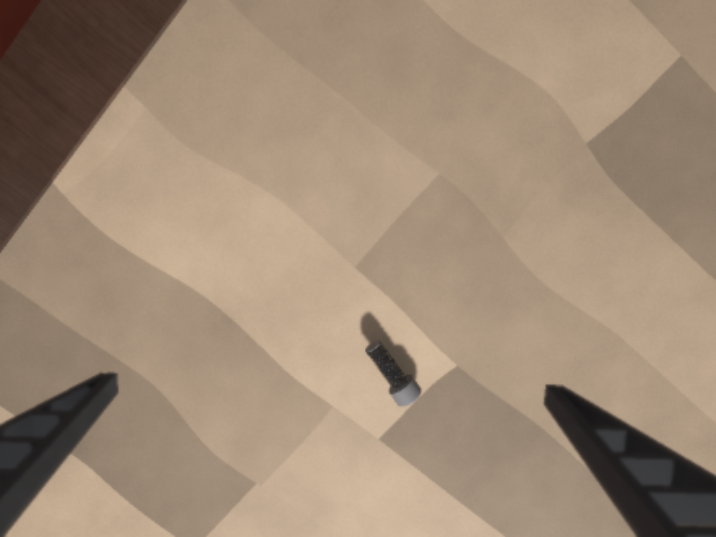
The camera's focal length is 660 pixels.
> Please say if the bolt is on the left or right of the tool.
right
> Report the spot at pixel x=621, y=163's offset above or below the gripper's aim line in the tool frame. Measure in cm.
up by 3.9 centimetres
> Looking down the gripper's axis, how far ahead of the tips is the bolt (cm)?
approximately 13.1 centimetres
